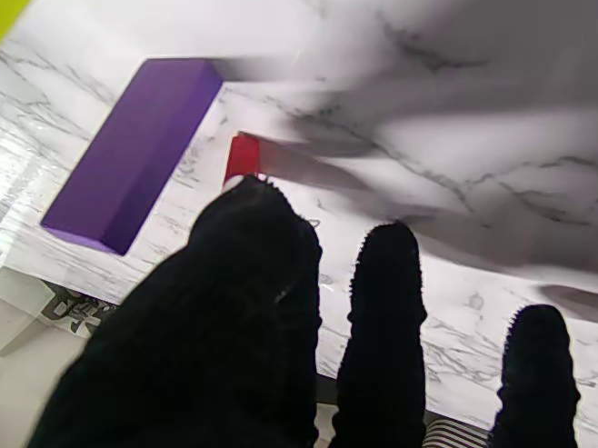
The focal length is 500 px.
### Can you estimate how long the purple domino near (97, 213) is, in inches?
Roughly 1.7in

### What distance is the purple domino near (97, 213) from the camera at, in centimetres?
Roughly 9.0cm

